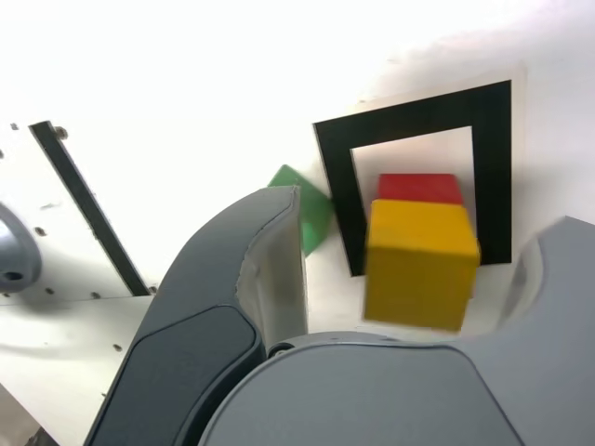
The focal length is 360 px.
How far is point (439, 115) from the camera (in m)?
0.18
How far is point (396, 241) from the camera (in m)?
0.14
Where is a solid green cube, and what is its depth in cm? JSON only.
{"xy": [314, 203], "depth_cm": 21.7}
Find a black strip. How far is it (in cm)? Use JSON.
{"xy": [42, 130], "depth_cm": 24.2}
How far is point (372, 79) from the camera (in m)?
0.18
